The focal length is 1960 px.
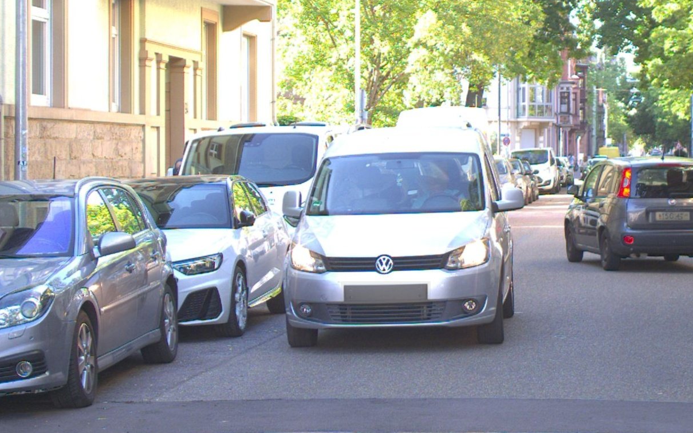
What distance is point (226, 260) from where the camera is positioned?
16853 millimetres

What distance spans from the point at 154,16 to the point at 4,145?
25.0 ft

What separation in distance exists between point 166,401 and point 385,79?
165 ft

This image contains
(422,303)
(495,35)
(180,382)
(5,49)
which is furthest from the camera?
(495,35)

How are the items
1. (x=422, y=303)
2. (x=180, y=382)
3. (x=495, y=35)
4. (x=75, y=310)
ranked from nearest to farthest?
(x=75, y=310), (x=180, y=382), (x=422, y=303), (x=495, y=35)

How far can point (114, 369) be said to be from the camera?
498 inches

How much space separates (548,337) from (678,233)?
905 cm

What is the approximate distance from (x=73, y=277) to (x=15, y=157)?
12.3 metres

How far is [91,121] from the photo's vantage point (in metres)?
27.8

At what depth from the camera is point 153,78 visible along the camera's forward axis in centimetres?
3133

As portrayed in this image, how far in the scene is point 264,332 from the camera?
58.0 feet

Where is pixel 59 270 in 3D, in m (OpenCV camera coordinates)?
(-1.79, 0.34, 12.23)

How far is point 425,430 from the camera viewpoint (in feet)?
35.7

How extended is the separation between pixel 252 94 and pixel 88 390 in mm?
27234

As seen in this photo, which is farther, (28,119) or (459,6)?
(459,6)

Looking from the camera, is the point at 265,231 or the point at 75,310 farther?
the point at 265,231

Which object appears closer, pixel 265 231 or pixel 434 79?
pixel 265 231

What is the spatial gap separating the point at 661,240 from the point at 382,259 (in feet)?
33.3

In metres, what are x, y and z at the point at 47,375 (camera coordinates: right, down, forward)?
(-1.76, 0.93, 11.63)

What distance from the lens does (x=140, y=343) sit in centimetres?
1340

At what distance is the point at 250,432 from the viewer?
10974 millimetres

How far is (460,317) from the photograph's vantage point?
50.5ft

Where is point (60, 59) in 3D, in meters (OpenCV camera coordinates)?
(-3.99, -2.19, 27.47)
